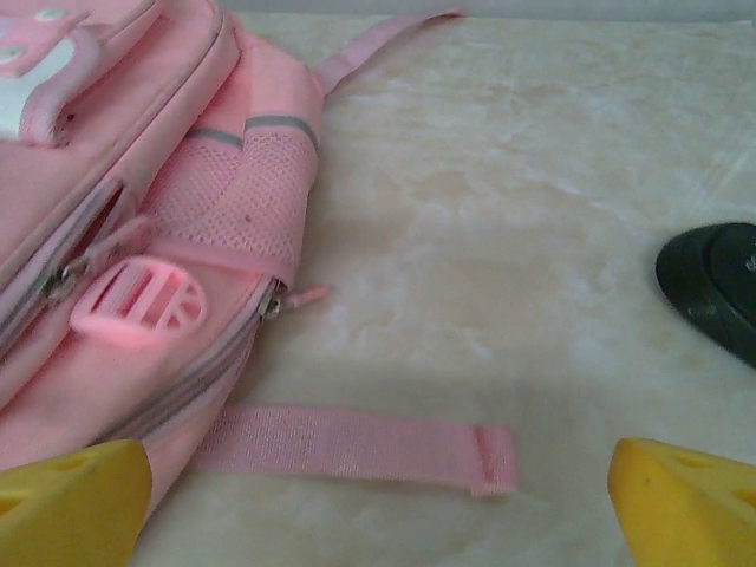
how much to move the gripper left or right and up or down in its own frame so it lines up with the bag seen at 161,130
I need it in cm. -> 9.6 cm left; 4.7 cm up
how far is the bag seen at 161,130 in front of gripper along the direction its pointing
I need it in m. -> 0.145 m
